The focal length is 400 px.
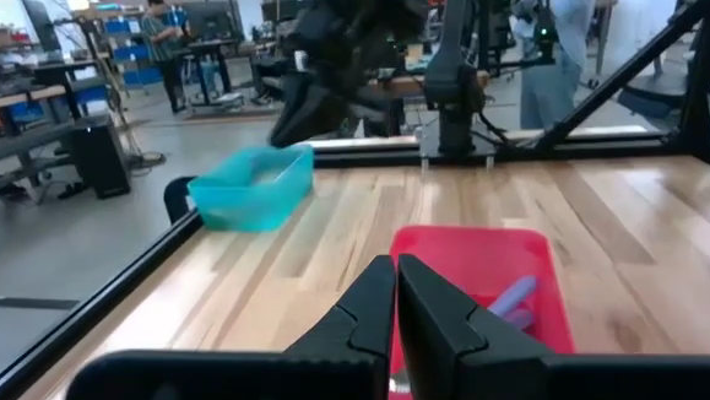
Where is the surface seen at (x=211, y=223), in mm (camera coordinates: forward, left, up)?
(552, 198, -33)

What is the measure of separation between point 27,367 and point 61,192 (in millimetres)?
3957

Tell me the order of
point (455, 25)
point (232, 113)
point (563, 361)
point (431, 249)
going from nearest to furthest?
point (563, 361) < point (431, 249) < point (455, 25) < point (232, 113)

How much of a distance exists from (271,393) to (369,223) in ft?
1.618

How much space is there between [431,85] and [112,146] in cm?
346.2

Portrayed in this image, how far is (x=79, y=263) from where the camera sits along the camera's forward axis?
7.857ft

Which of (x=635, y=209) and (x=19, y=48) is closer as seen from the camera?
(x=635, y=209)

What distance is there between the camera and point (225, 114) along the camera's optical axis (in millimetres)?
5685

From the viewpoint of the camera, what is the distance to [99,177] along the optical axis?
3379 mm

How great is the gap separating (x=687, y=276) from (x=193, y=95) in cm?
624.3

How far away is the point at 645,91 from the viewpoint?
210.9cm

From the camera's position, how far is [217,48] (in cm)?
489.8

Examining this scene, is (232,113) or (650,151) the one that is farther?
(232,113)

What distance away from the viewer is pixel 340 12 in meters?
0.418

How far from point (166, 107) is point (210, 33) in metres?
1.495

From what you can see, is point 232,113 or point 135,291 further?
point 232,113

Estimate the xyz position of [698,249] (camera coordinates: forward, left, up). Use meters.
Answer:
(0.394, -0.351, -0.051)

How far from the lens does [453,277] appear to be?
365mm

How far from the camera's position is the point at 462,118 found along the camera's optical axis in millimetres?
665

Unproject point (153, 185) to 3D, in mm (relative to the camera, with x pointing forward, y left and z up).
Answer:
(3510, 1765, 122)

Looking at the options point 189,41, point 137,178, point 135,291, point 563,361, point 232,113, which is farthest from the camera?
point 232,113

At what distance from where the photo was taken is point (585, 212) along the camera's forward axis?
487 millimetres

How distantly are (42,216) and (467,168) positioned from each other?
3.618 m
